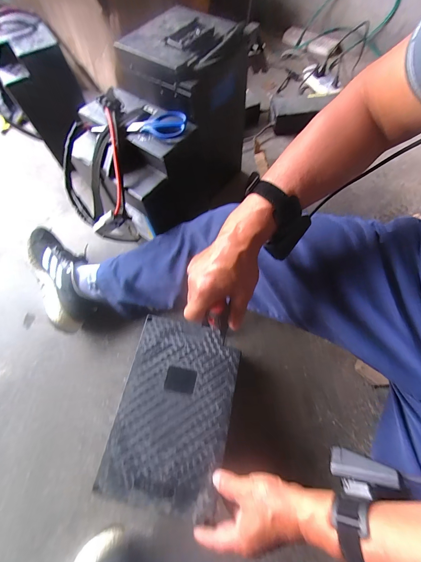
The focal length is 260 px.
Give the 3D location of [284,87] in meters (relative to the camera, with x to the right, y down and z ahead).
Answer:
(0.272, -0.715, 0.951)

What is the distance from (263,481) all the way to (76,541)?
0.40 m

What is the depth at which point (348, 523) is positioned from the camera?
0.864 ft

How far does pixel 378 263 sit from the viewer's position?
0.37 meters

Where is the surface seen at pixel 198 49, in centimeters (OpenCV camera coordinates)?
(-2.2, -42.3, 46.8)

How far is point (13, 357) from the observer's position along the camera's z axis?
60.7 centimetres

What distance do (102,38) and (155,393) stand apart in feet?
3.77

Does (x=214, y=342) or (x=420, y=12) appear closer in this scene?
(x=214, y=342)

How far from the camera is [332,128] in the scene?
0.29 meters

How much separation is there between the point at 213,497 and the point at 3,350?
22.04 inches

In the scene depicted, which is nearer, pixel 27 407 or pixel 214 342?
pixel 214 342

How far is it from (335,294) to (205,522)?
353 millimetres

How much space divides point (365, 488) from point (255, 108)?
0.95m

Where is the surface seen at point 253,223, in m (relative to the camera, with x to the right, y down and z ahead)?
(0.051, -0.068, 0.307)

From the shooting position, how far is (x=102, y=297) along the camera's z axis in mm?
584

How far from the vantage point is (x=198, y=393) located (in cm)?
42.1

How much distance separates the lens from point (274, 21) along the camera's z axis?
1023mm

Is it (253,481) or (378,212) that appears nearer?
(253,481)

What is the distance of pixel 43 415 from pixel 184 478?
1.184 feet

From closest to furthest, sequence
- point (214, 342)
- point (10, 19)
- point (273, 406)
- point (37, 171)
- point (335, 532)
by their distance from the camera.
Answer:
1. point (335, 532)
2. point (214, 342)
3. point (273, 406)
4. point (10, 19)
5. point (37, 171)

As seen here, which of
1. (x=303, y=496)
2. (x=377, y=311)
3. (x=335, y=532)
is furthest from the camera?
(x=377, y=311)

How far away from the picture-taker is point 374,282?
0.36 metres

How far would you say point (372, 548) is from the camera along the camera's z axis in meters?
0.24
